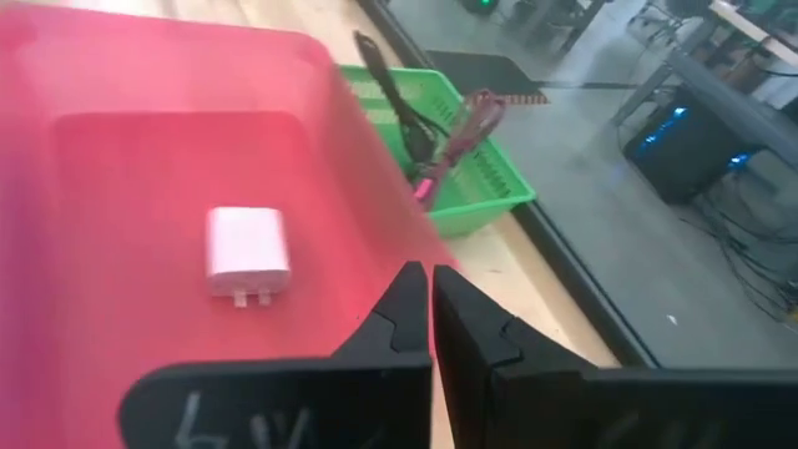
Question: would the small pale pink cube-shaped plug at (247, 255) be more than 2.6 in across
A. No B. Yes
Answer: A.

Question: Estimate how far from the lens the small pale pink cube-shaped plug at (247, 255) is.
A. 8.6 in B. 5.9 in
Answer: A.

